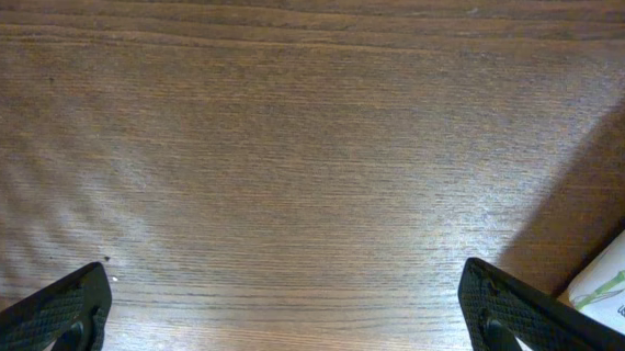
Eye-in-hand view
- The white Pantene tube: lateral and vertical shift needed to align the TCP, in metres?
= 0.169 right / 0.073 down
- what's the forward distance to the white Pantene tube from the fingertips along the approach axis
Use metres. Digits only.
= 0.067
